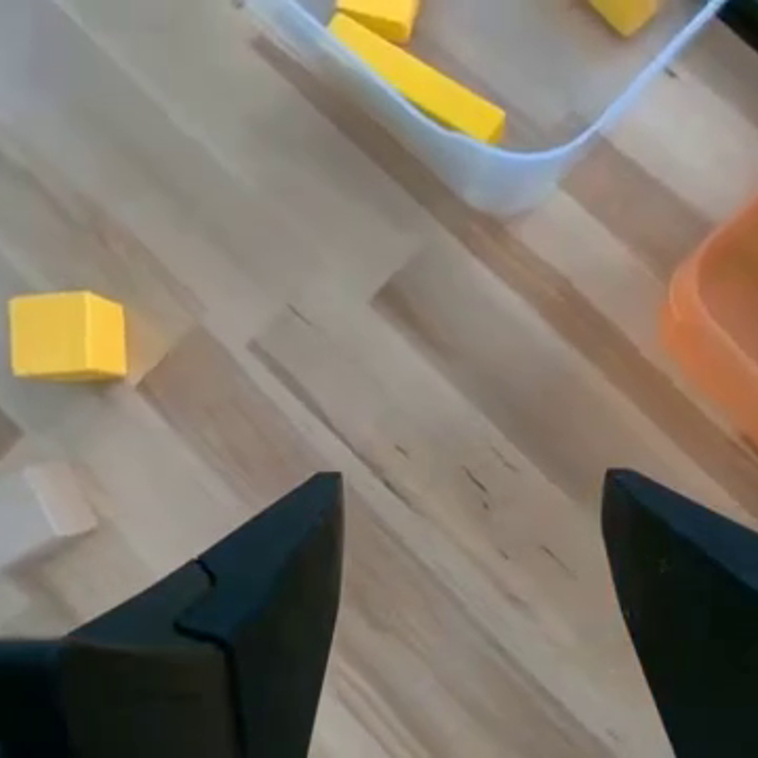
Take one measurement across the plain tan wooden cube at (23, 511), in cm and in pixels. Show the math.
Physical span ≈ 3.0 cm
Edges: (7, 479), (44, 554)
Apparent span = √((44 - 7)² + (554 - 479)²) = 84 px
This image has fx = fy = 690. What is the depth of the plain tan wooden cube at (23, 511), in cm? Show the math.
Depth = focal length · physical span / apparent span = 690 · 3.0 / 84 = 24.6 cm
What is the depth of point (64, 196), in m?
0.285
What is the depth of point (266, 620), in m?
0.068
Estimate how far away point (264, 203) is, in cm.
28.2
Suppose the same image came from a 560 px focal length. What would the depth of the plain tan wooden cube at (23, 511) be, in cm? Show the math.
Depth = focal length · physical span / apparent span = 560 · 3.0 / 84 = 20.0 cm
